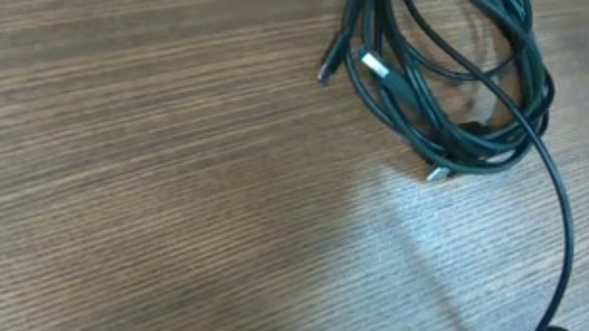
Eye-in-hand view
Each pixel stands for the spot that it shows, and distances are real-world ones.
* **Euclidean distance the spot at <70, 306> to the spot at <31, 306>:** 0.5 in
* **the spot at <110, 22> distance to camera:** 9.3 in
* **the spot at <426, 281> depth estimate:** 11.2 in
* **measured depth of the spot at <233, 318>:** 9.5 in
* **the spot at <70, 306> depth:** 8.4 in
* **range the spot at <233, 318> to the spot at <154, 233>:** 1.7 in
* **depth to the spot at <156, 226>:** 9.2 in
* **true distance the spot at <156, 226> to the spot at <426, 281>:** 5.0 in
